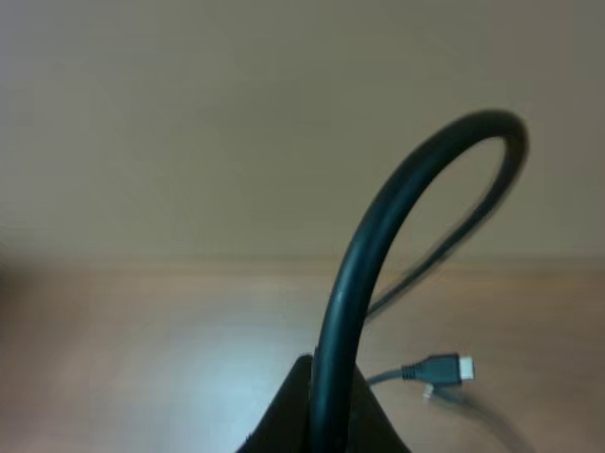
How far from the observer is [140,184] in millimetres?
417

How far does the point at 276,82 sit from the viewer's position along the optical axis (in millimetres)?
269

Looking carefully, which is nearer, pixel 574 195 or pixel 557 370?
pixel 574 195

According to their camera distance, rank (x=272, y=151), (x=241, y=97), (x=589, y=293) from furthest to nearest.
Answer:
(x=589, y=293) > (x=272, y=151) > (x=241, y=97)

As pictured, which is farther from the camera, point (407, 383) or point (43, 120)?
point (407, 383)

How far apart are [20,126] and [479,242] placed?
0.431 metres

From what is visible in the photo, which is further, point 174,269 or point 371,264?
point 174,269

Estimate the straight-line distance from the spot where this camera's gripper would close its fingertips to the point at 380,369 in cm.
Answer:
38.0

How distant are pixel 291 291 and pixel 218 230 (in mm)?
136

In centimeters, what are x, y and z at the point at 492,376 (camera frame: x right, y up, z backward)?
(18.9, -15.0, -39.4)

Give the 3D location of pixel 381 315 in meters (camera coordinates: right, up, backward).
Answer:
(0.093, -0.105, -0.477)

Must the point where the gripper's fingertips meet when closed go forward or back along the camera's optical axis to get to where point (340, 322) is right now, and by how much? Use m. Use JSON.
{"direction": "back", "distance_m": 0.029}

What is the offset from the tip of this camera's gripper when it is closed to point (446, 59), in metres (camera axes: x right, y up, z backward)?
(0.077, 0.130, -0.132)

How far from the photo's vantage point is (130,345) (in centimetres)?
61.2

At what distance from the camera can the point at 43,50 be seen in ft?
0.959

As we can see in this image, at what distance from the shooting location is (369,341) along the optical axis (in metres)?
0.465

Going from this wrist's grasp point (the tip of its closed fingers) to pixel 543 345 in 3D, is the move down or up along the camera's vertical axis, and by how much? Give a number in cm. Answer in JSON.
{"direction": "down", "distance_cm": 8.4}

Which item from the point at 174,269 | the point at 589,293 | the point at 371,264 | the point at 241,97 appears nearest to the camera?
the point at 371,264

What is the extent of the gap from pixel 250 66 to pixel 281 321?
34.8 cm

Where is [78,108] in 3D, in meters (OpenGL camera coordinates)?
(-0.178, 0.094, -0.337)

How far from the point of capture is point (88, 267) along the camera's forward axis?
692 mm

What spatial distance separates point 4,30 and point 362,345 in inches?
16.58

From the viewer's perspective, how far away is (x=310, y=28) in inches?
9.07

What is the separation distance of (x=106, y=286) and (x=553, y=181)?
2.205ft

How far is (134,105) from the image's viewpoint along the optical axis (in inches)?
12.49

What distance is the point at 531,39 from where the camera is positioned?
0.677 ft

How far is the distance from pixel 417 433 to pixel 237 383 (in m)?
0.223
